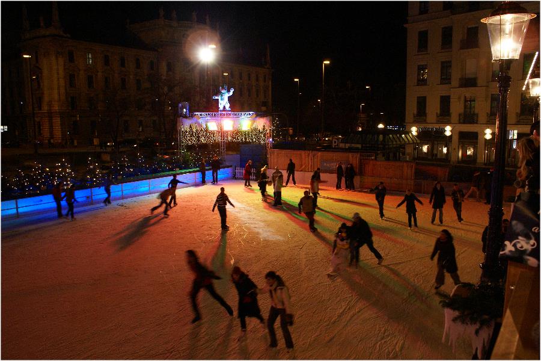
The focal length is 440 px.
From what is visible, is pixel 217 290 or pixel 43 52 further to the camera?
pixel 43 52

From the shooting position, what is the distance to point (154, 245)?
12383 millimetres

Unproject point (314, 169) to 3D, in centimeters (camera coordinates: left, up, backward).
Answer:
(-239, 58, -2414)

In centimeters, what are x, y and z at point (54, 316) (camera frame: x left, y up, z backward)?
(388, -244, -791)

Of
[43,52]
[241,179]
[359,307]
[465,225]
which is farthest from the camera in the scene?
[43,52]

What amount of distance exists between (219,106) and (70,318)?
2139 centimetres

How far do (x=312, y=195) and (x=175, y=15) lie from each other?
57591mm

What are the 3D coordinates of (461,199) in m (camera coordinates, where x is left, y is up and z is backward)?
(-6.20, -0.61, -14.29)

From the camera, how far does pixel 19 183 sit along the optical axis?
1734cm

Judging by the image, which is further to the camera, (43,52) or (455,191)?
(43,52)

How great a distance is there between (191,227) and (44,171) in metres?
9.94

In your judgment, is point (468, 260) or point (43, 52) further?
point (43, 52)

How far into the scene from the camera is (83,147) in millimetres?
47531

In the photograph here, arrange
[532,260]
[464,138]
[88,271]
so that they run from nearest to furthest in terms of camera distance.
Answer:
1. [532,260]
2. [88,271]
3. [464,138]

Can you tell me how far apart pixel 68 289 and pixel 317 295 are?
5130 millimetres

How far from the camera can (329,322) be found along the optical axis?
297 inches

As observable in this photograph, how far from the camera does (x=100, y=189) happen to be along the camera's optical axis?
19.1 metres

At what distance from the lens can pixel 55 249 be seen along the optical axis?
1200 cm

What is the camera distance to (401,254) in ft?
36.9

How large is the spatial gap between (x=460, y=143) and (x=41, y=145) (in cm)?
4207

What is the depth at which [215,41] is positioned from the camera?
70875 mm

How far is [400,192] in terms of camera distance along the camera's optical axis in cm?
2125

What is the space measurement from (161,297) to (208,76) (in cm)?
2075
